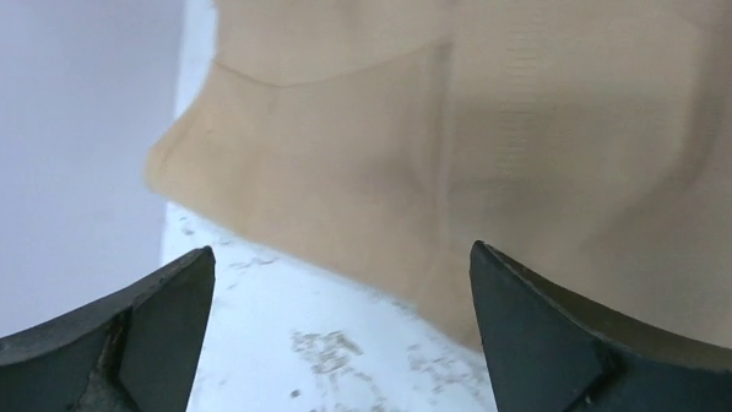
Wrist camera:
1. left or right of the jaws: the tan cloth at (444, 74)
right
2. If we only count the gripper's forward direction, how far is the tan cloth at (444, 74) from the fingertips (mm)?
83
